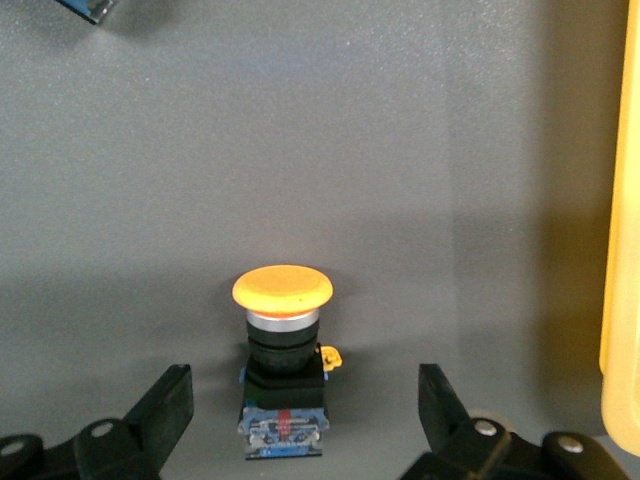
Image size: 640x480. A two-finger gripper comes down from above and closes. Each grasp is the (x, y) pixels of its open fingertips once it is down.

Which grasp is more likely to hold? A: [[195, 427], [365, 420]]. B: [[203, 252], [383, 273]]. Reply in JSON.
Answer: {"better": "A", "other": "slips"}

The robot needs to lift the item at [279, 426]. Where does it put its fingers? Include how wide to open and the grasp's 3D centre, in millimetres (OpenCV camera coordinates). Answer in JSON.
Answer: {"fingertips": [[218, 358], [345, 350]], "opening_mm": 55, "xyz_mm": [-17, 50, 170]}

